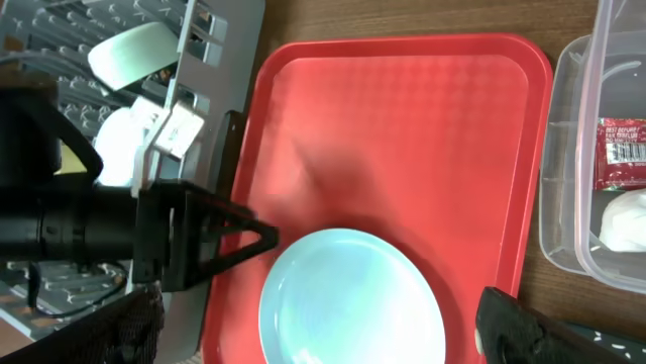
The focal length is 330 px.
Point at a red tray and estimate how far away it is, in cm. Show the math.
Pixel: (394, 147)
Opposite edges: (236, 179), (528, 227)
Apparent span = sqrt((528 - 236)^2 + (227 - 179)^2) = 296 px
Physical span ≈ 29.7 cm
Depth = focal length * physical span / apparent span = 330 * 29.7 / 296 = 33.1 cm
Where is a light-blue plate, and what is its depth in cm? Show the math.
Pixel: (350, 309)
Opposite edges: (261, 296), (433, 296)
Apparent span = 433 - 261 = 172 px
Physical span ≈ 17.1 cm
Depth = focal length * physical span / apparent span = 330 * 17.1 / 172 = 32.8 cm
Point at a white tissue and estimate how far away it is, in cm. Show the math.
Pixel: (622, 237)
Opposite edges: (622, 194), (622, 251)
Apparent span = 251 - 194 = 57 px
Physical span ≈ 3.8 cm
Depth = focal length * physical span / apparent span = 330 * 3.8 / 57 = 22.0 cm
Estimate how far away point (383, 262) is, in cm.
31.0
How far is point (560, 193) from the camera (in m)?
0.255
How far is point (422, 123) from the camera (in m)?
0.316
